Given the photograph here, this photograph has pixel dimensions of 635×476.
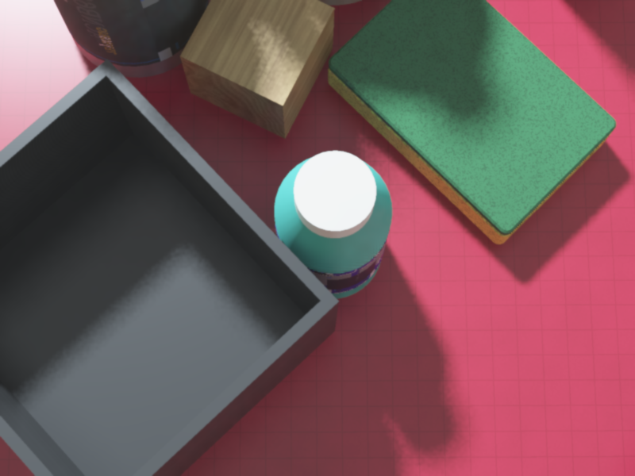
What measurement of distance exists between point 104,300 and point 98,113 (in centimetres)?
8.6

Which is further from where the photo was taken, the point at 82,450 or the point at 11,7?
the point at 11,7

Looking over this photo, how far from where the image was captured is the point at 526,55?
56.1cm

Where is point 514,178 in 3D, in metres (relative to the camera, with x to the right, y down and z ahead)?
(0.085, -0.026, 0.549)

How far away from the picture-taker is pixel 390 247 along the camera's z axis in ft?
1.87

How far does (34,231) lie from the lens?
22.32 inches

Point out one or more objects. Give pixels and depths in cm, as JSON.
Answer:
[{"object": "bottle", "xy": [335, 220], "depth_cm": 46.5}, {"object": "block", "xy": [259, 57], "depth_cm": 53.7}]

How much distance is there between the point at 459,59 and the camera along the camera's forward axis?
0.56 m

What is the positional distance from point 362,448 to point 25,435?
0.15 metres

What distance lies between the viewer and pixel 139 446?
1.796 feet

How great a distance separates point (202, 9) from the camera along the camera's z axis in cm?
56.6

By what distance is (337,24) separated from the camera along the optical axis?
1.940 ft

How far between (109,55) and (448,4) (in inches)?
5.95

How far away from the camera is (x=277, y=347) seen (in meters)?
0.48

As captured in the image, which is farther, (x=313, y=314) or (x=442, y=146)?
(x=442, y=146)

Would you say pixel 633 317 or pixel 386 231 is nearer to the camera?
pixel 386 231

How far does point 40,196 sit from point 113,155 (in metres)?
0.04

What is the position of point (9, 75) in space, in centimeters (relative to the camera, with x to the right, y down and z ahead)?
(-14.1, -7.4, 58.5)
